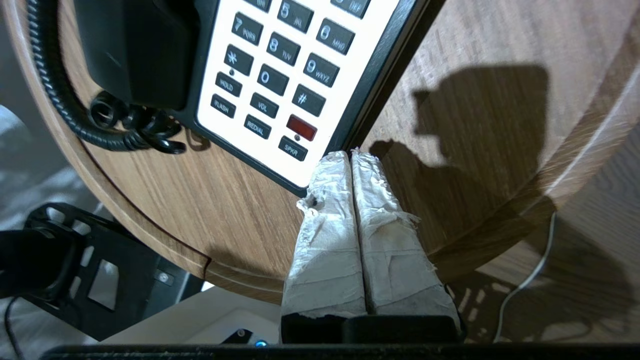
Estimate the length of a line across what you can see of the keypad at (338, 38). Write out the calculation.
Real size ≈ 1.4 cm
Opposite edges: (319, 28), (350, 44)
Apparent size = sqrt((350 - 319)^2 + (44 - 28)^2) = 35 px
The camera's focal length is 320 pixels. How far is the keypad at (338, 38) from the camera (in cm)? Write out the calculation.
Distance from the camera = focal length * real size / apparent size = 320 * 1.4 / 35 = 12.8 cm
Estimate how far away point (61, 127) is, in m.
0.251
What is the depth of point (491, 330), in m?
0.793
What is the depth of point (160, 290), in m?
0.430
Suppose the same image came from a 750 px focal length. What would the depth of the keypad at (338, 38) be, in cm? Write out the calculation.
Distance from the camera = focal length * real size / apparent size = 750 * 1.4 / 35 = 30.0 cm
